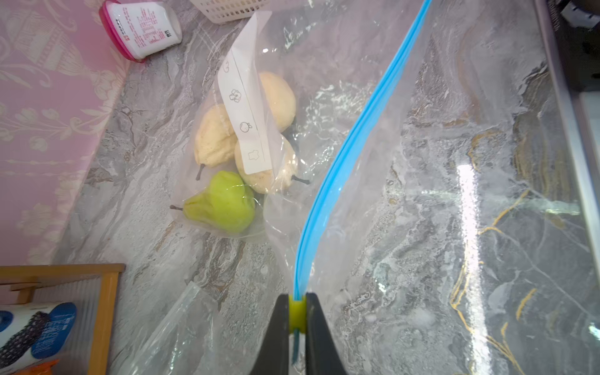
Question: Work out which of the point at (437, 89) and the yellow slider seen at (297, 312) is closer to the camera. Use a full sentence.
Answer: Between the point at (437, 89) and the yellow slider seen at (297, 312), the lens is nearest to the yellow slider seen at (297, 312).

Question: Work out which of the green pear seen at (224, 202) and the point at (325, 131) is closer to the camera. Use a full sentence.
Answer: Between the green pear seen at (224, 202) and the point at (325, 131), the lens is nearest to the green pear seen at (224, 202).

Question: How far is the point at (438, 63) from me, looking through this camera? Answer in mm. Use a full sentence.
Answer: The z-distance from the camera to the point at (438, 63) is 276 millimeters.

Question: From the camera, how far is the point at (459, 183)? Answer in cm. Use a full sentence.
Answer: The estimated depth of the point at (459, 183) from the camera is 23.0 centimeters.

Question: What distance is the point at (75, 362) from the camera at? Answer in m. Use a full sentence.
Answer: The z-distance from the camera to the point at (75, 362) is 0.271 meters.

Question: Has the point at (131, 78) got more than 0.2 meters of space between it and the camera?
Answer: yes

